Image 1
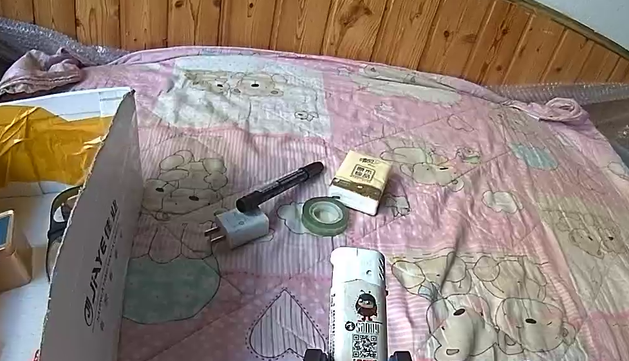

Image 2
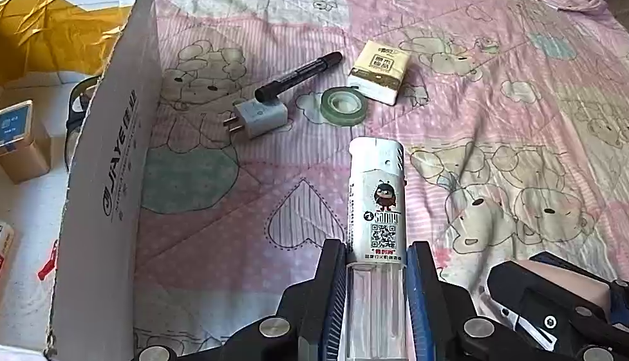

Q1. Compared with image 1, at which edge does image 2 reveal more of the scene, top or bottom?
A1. Bottom.

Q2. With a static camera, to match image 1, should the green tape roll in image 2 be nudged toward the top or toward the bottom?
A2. Toward the bottom.

